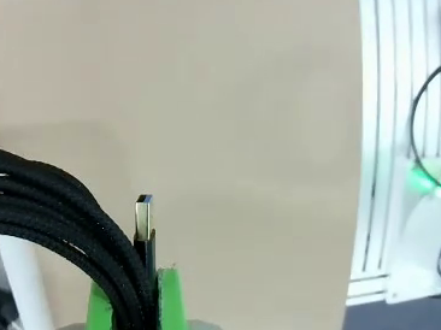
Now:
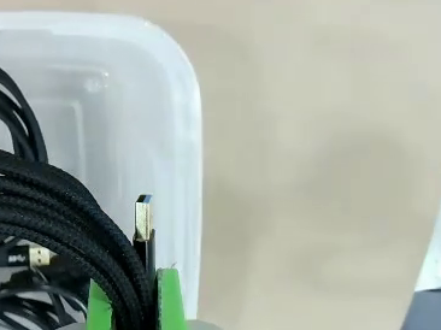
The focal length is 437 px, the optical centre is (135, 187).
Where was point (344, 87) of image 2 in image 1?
[207, 142]
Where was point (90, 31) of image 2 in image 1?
out of view
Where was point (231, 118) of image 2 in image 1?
[105, 184]
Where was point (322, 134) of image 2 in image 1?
[192, 184]
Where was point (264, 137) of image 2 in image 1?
[136, 195]
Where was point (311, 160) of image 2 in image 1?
[186, 207]
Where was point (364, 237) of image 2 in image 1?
[264, 266]
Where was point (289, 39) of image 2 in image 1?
[144, 113]
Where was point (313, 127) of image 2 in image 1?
[182, 180]
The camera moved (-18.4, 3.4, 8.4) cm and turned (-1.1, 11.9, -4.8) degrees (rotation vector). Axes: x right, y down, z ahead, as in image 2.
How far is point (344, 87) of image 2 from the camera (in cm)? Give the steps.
In image 1: (207, 142)
Lens distortion: too large to triangulate
Depth by eye ≈ 32.3 cm
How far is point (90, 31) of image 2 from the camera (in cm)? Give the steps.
In image 1: out of view, so can't triangulate
Depth by eye ≈ 17.3 cm
